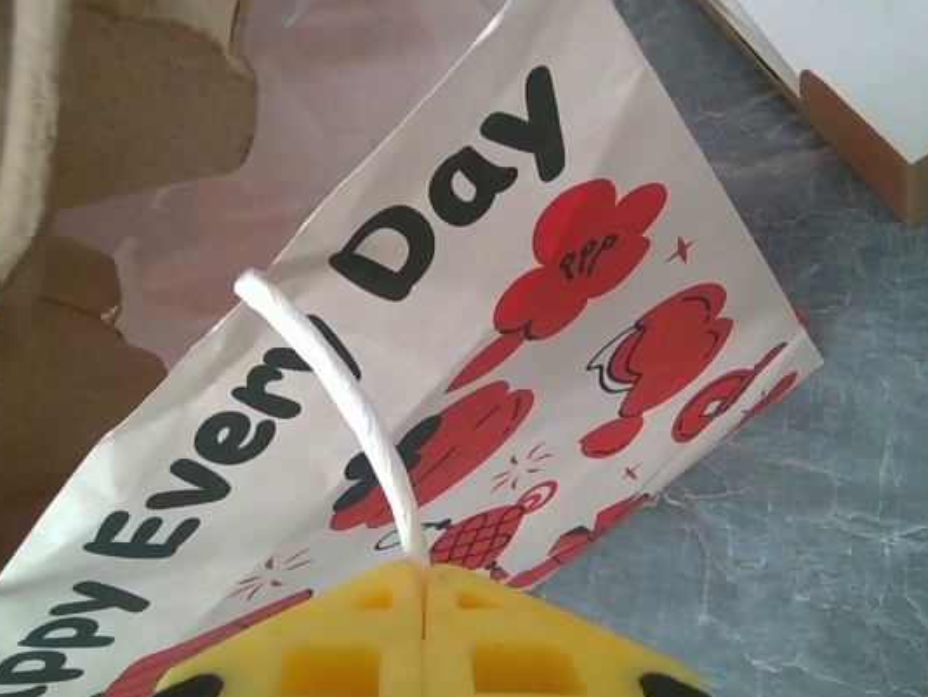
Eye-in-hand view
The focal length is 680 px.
To tow the brown box seen at (x=925, y=186) toward the nearer side edge of the picture, do you pull it left?
[A] yes
[B] no
B
The brown box seen at (x=925, y=186) never gets reached by a sideways scan starting at the image centre if the scan goes which way, left or right?
[A] left
[B] right
A
